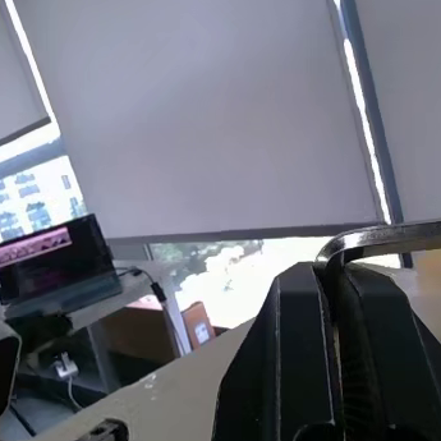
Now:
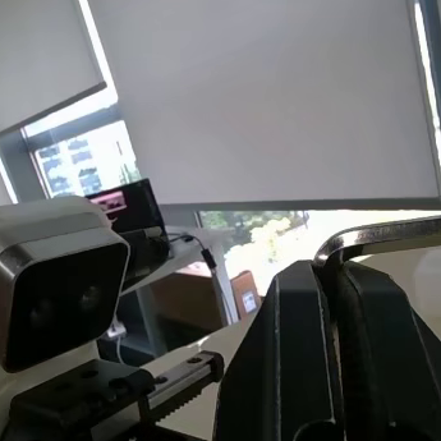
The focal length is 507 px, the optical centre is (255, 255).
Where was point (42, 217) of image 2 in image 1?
moved
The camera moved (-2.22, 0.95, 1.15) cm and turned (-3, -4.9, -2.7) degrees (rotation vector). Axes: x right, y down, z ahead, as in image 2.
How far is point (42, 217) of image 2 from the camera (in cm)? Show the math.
Same point in image 1: it moved, so can't triangulate
Estimated depth ~ 15.0 cm
